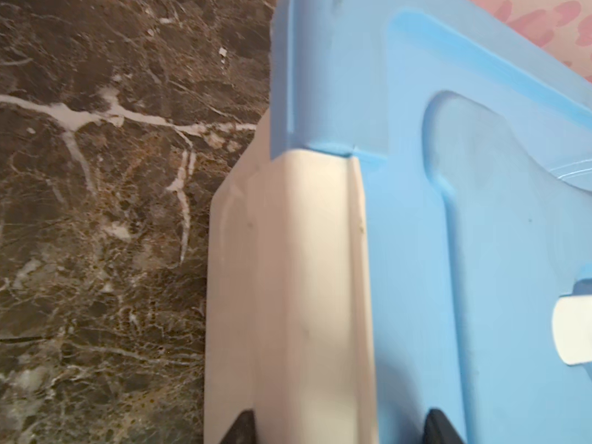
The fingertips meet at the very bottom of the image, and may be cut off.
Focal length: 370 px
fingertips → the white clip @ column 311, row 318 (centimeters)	3.7
